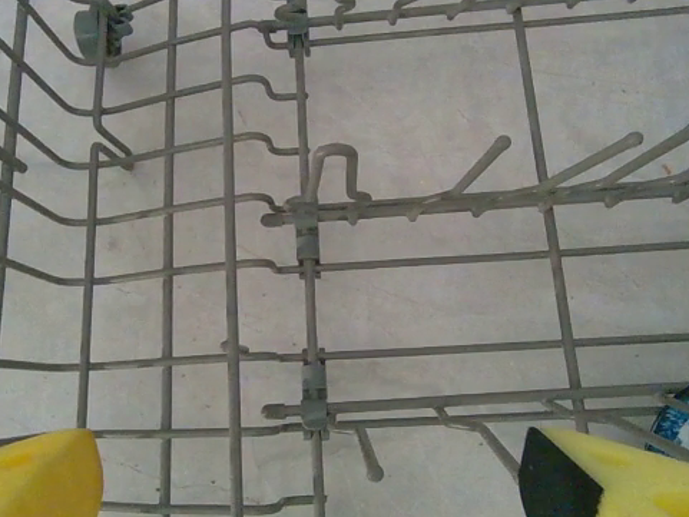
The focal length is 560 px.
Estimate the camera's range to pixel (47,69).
32.2 centimeters.

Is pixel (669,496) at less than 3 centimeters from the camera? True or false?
False.

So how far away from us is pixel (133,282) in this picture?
28.8 centimeters.

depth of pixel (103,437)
25.2 centimeters.

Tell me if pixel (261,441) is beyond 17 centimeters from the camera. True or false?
True.

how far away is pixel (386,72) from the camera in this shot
31.7 centimeters.

